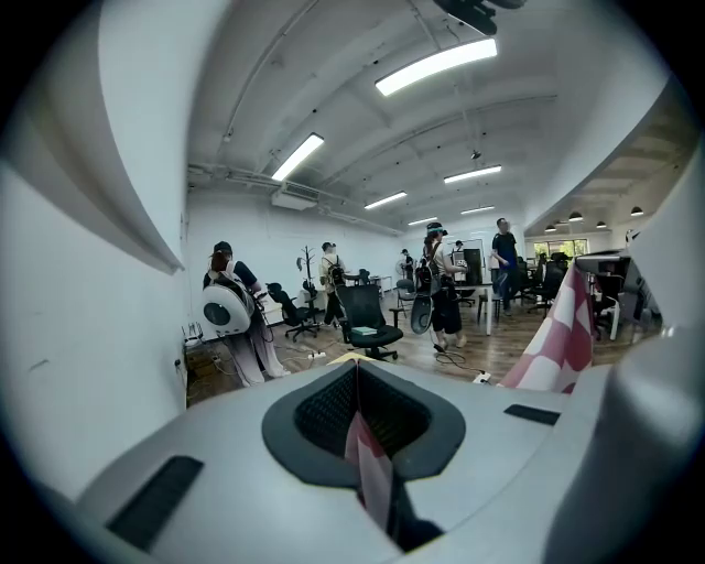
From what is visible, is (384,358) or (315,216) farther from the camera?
(315,216)

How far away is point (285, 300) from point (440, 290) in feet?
7.05

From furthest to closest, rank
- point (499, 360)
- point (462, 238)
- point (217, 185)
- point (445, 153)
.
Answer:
1. point (462, 238)
2. point (445, 153)
3. point (217, 185)
4. point (499, 360)

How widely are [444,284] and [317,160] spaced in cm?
327.0

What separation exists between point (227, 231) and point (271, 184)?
4.323 ft

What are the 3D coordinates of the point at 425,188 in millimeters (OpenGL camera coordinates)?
(2342, 3038, -4815)

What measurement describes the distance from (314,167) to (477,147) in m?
3.71

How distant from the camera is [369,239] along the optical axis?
6.34 m

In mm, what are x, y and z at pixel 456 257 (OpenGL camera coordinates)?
(1501, 354, -2211)

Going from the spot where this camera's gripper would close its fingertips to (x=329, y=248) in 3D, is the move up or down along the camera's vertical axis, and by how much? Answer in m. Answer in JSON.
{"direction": "up", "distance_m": 0.670}

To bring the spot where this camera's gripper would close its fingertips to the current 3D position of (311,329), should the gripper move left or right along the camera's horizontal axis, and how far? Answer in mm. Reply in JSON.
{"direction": "left", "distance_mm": 791}

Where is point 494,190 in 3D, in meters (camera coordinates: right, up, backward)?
(4.992, 3.270, -4.466)

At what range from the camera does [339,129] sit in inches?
85.10

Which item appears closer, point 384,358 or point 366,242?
point 384,358

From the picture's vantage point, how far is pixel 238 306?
98.9cm

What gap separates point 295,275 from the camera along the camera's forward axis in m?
3.98

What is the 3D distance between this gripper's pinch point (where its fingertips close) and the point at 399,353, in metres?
2.14

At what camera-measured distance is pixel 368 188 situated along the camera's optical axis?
4.70 metres

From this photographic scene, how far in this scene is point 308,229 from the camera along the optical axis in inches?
169.96

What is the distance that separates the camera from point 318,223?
456.2 cm

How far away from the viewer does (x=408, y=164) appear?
11.677ft

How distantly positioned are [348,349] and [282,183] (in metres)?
3.44

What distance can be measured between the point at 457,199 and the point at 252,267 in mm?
6980

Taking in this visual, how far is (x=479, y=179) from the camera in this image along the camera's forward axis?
401.3 cm

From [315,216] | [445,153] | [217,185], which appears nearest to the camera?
[217,185]

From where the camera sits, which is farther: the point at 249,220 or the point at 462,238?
the point at 462,238

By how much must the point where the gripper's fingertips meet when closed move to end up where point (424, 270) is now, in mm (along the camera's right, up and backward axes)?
(822, 181, -1766)
